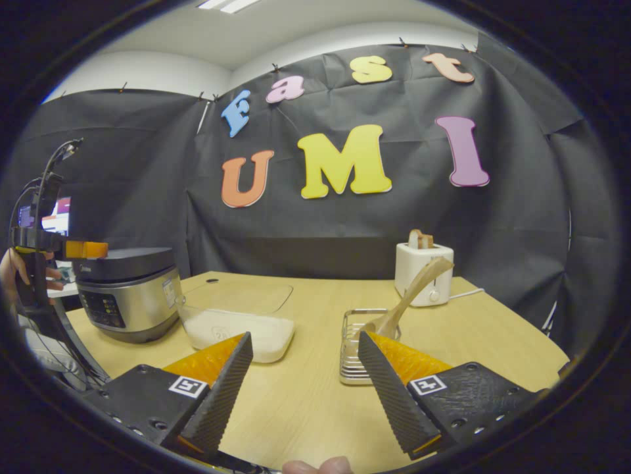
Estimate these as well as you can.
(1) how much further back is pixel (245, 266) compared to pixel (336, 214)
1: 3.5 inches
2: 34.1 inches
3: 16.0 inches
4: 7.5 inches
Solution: 4
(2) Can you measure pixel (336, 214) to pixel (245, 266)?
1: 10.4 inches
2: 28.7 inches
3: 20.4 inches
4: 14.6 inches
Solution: 3
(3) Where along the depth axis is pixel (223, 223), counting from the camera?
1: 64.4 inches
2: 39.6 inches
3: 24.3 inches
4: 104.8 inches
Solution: 2
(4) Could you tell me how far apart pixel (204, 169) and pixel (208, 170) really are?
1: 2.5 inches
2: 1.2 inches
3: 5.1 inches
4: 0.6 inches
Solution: 2
